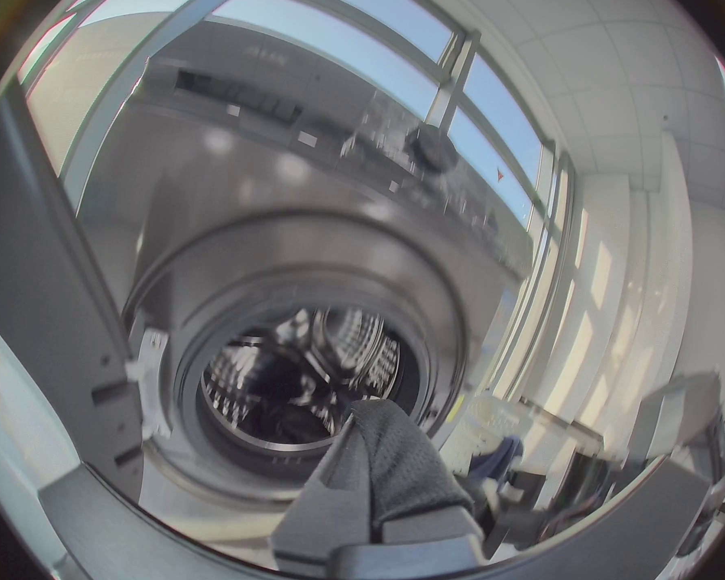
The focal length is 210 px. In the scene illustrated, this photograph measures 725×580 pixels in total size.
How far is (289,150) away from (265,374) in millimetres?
487

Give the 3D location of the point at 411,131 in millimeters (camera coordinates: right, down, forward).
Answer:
(48, -162, 181)

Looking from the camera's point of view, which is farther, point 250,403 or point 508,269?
point 250,403

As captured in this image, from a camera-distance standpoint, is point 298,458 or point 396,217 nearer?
point 396,217

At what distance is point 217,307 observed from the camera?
163mm

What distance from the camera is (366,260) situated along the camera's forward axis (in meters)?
0.21

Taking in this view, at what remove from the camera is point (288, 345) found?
18.76 inches

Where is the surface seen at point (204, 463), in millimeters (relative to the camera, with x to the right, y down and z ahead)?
(-201, 214, 175)

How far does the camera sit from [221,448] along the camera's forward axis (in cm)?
19.8

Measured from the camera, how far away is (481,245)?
10.05 inches

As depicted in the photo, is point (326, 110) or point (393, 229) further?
point (393, 229)

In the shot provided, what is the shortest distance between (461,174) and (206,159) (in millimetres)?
262

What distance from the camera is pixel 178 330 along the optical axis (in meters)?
0.15

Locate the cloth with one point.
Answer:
(398, 461)

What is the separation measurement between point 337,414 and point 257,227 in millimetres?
410

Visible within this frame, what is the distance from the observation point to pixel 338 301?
200 mm

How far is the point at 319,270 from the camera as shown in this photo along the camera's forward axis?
0.20 m

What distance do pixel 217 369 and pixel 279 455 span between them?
0.870ft
